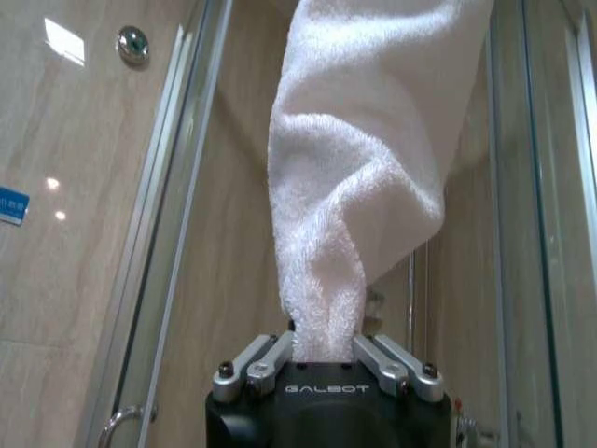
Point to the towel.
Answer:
[359,168]

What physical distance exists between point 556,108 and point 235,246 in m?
0.982

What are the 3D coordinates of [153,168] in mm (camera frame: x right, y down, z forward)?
(-453, -138, 936)

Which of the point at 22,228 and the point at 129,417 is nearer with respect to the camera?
the point at 129,417

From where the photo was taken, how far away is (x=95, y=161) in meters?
0.878

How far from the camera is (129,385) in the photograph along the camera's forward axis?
504mm

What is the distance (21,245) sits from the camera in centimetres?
76.6

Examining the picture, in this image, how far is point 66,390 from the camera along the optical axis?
0.759 meters

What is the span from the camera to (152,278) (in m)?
0.541

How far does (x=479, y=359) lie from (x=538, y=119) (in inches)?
22.61

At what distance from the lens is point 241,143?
1153 mm

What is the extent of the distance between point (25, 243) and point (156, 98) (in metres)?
0.470

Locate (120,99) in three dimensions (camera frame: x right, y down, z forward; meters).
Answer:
(-0.555, -0.298, 0.937)

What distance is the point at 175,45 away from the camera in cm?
103.7

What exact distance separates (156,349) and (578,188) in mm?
960

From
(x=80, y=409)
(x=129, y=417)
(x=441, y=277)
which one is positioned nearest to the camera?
(x=129, y=417)

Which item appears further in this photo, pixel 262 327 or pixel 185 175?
pixel 262 327

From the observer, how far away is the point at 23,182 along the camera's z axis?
789 millimetres
